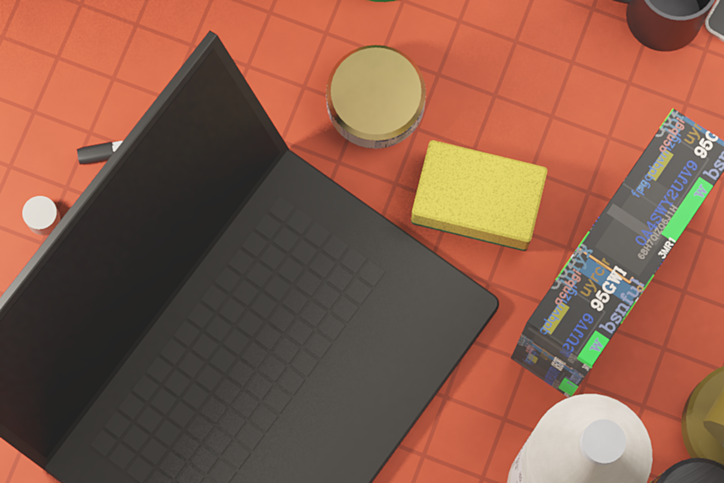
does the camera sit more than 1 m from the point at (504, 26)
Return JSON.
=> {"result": true}
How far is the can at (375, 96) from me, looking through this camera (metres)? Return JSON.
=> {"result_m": 1.74}
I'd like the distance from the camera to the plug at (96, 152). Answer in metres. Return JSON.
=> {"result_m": 1.75}
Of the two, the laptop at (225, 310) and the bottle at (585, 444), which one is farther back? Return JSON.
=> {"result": "laptop"}
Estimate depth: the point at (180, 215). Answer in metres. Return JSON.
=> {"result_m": 1.66}
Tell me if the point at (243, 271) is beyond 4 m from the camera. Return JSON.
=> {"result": false}
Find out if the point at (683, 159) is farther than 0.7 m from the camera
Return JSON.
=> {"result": true}
